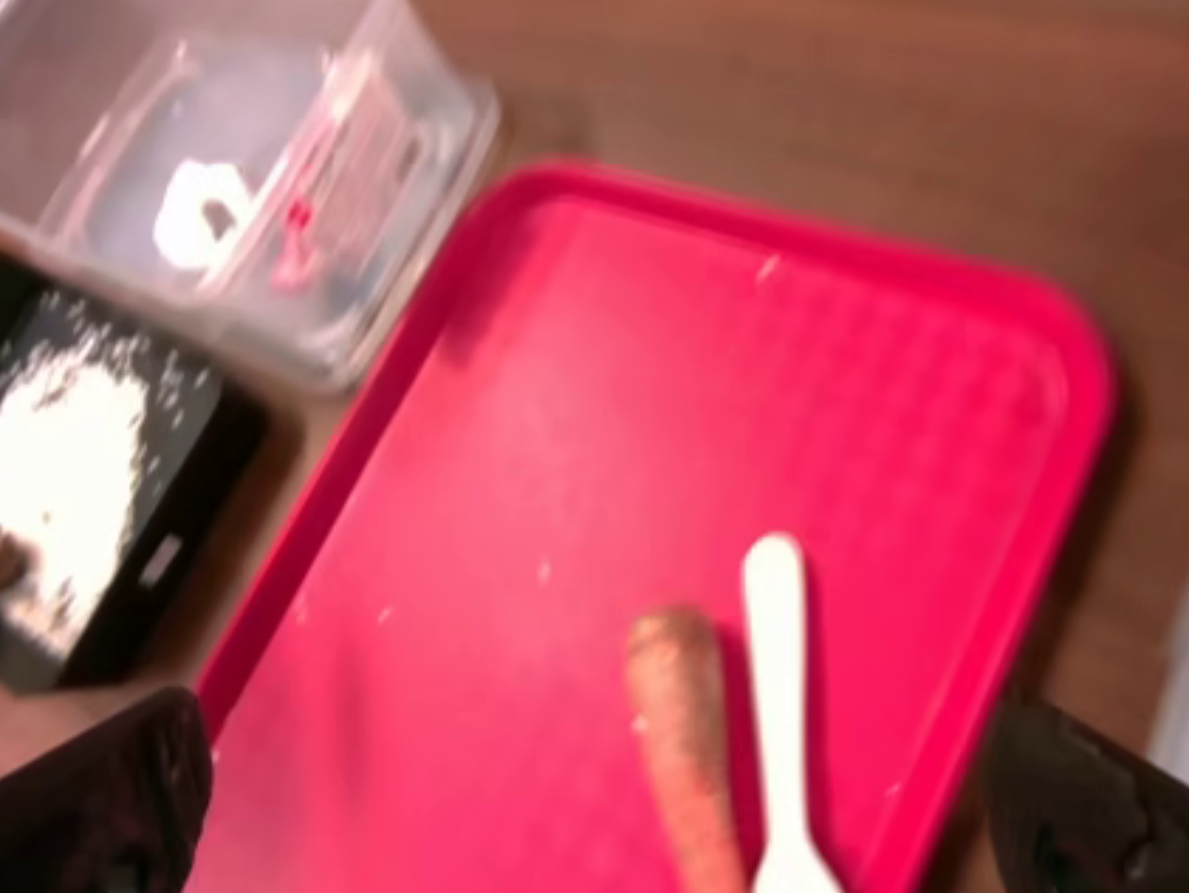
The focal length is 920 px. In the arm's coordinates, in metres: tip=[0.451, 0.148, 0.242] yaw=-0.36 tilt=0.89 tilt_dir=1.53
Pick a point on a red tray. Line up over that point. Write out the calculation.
Red tray: at (690, 374)
Going straight down, the gripper lands at: (860, 772)
Error right in the picture ≈ -0.055 m
Error up in the picture ≈ 0.157 m
Picture right, in the arm's axes = (cos(yaw), sin(yaw)) = (cos(-0.36), sin(-0.36)) = (0.936, -0.352)
Picture up, in the arm's axes = (-sin(yaw), cos(yaw)) = (0.352, 0.936)
Move = error right × picture right + error up × picture up = -0.055 × (0.936, -0.352) + 0.157 × (0.352, 0.936) = (0.004, 0.166) m
Target = tip + move = (0.451, 0.148) + (0.004, 0.166) = (0.455, 0.314) m
Distance to move = √(0.004² + 0.166²) = 0.166 m
Lined up already (within 0.02 m)? 0.166 ≥ 0.02, so no
